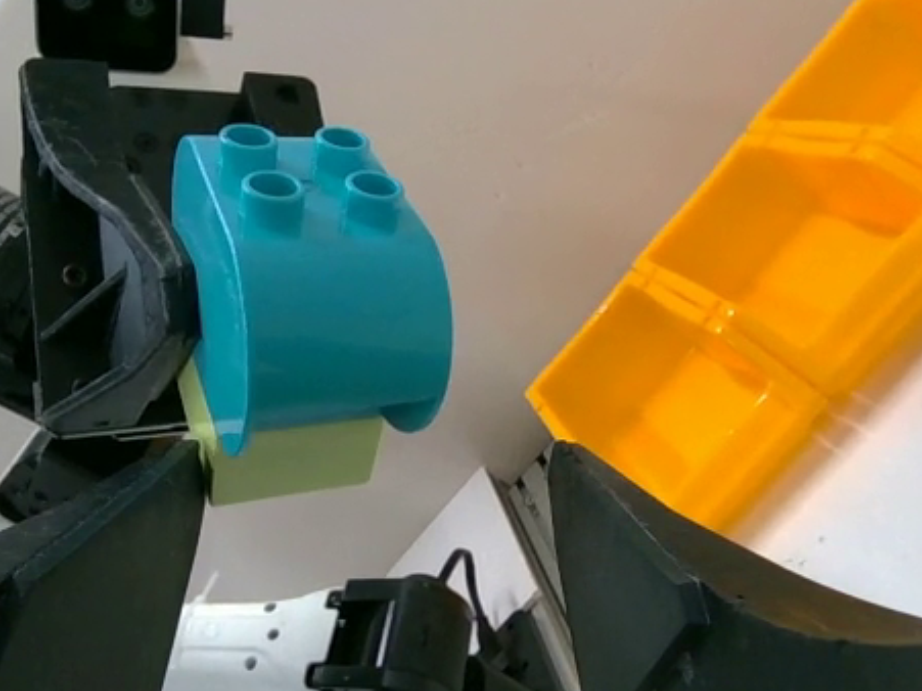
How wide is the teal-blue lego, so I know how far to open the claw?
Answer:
38 mm
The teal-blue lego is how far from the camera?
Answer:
113 mm
